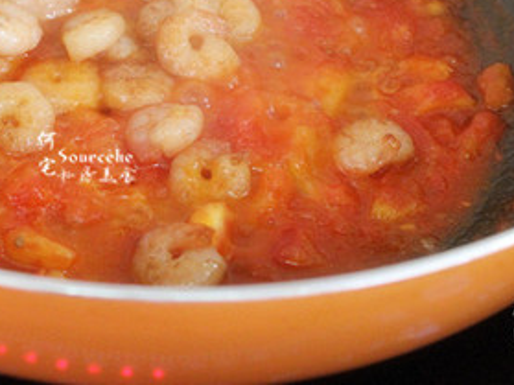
1. What's the depth to the peeled shrimp near (177, 256)? In m, please.
0.453 metres.
2. Report the longest visible dimension of the peeled shrimp near (177, 256). In m, please.
0.025 metres.
3. In this picture, how far from the camera is the tomato sauce? In m, please.
0.506 metres.
